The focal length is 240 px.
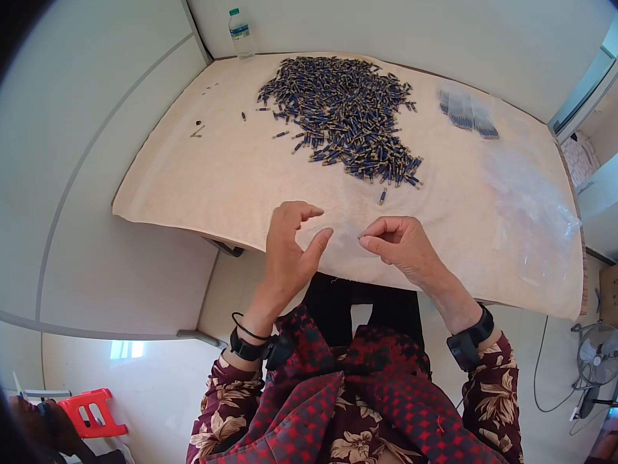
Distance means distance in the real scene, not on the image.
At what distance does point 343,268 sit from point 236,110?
0.51m

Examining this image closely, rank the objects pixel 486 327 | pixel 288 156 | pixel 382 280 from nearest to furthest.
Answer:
pixel 486 327, pixel 382 280, pixel 288 156

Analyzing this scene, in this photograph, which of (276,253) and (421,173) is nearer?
(276,253)

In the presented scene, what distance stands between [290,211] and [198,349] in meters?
1.11

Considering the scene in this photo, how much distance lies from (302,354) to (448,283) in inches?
14.22

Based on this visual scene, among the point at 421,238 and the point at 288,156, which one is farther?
the point at 288,156

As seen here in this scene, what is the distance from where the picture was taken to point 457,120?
491 millimetres

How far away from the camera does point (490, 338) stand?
0.799ft

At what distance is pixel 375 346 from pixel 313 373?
0.468 ft

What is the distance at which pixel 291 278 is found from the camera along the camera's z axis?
0.29 meters

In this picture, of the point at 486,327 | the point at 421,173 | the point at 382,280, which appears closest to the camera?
the point at 486,327

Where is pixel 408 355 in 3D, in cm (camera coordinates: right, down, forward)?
(22.4, 28.8, 46.1)

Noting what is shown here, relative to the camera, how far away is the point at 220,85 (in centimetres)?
64.1

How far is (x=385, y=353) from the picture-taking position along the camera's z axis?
0.43 metres

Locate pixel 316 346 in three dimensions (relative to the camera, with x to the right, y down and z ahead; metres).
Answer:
(0.012, 0.255, 0.488)

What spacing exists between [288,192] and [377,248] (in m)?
0.23

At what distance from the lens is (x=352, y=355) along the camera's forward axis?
0.43 meters

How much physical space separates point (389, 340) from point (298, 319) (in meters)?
0.23

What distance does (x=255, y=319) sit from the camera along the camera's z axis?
0.989 feet

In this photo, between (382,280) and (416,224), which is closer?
(416,224)

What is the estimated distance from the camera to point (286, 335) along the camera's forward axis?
0.52 m

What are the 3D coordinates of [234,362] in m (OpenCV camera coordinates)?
(-0.119, 0.198, 0.314)

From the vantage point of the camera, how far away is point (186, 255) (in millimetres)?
1106
